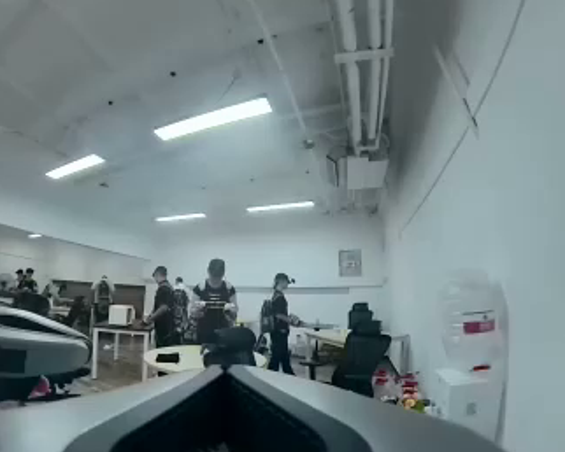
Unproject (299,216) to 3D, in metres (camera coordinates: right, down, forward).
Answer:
(0.372, -0.215, 5.921)

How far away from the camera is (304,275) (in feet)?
18.483

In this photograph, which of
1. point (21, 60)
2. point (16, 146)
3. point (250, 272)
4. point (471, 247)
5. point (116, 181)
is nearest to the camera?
point (471, 247)

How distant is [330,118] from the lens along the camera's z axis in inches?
128.29

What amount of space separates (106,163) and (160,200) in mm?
1744

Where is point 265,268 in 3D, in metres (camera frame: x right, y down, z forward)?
(-0.353, 0.944, 5.800)

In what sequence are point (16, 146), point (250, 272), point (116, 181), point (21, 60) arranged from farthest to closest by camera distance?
1. point (250, 272)
2. point (116, 181)
3. point (16, 146)
4. point (21, 60)

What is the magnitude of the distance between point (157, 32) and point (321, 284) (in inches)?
198.89

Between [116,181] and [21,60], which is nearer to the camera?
[21,60]

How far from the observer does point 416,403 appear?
78.2cm

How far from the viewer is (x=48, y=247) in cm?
413.9

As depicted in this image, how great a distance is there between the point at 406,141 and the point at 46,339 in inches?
128.67

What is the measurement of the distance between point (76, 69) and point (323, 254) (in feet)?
17.260

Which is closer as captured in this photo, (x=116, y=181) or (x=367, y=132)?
(x=367, y=132)

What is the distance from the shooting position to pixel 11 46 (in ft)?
5.270

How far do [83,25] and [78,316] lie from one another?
180.51 inches

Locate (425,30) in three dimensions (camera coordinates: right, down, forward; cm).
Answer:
(106.0, -136.5, 160.1)

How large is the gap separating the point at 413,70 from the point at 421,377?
279.6 centimetres

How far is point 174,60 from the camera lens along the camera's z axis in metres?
2.421

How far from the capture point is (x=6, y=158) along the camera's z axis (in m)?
3.080

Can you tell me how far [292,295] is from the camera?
5.594 m

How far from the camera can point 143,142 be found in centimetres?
369.9

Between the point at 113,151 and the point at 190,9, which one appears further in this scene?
the point at 113,151
